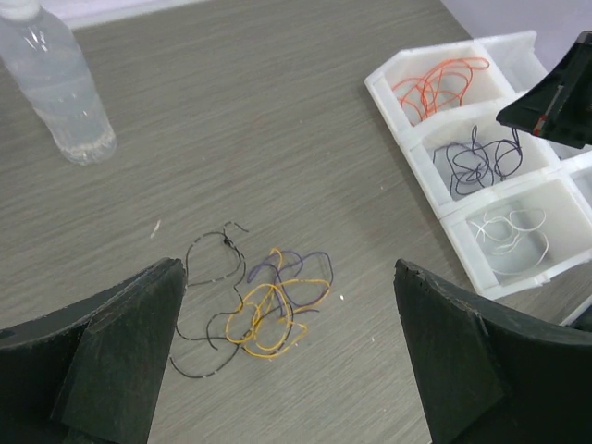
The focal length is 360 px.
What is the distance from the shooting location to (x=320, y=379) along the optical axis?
408 millimetres

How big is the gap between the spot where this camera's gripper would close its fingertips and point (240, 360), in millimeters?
287

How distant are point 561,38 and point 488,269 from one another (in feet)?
1.527

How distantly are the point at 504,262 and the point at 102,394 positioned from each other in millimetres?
550

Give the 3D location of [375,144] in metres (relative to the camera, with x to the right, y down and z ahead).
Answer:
(0.117, -0.119, 0.545)

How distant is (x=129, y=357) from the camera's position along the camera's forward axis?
0.324 feet

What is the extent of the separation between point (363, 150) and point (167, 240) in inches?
11.87

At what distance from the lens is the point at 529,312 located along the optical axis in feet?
1.634

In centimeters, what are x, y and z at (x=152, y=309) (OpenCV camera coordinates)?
(-4.6, 2.7, 11.5)

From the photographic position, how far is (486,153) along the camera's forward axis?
584 millimetres

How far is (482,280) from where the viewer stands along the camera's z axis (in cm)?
45.7

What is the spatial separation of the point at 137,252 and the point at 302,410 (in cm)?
25.5

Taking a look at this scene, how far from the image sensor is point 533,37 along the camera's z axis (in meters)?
0.612

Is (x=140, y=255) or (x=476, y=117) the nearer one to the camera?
(x=140, y=255)

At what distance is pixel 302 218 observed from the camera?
0.475 metres

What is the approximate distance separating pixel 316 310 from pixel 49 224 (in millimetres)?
321

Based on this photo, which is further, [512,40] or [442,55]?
[512,40]

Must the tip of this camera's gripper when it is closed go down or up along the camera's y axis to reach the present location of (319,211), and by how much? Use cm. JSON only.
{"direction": "up", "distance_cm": 3.5}

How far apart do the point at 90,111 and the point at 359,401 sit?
1.413ft

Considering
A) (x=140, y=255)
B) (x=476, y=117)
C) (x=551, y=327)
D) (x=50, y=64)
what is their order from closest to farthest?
(x=551, y=327)
(x=50, y=64)
(x=140, y=255)
(x=476, y=117)

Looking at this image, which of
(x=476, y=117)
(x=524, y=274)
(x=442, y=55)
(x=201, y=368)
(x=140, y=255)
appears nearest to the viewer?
(x=201, y=368)

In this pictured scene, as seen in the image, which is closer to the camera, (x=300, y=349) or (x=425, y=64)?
(x=300, y=349)

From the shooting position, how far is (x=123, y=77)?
496 mm

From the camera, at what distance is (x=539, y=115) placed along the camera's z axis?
38.5 centimetres

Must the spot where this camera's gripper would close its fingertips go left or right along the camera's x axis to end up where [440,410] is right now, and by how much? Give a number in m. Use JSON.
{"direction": "right", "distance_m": 0.045}

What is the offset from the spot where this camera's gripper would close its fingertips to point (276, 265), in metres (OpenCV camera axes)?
(-0.022, 0.032, 0.295)

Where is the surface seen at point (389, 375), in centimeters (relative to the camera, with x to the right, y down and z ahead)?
(11.0, 17.8, 42.6)
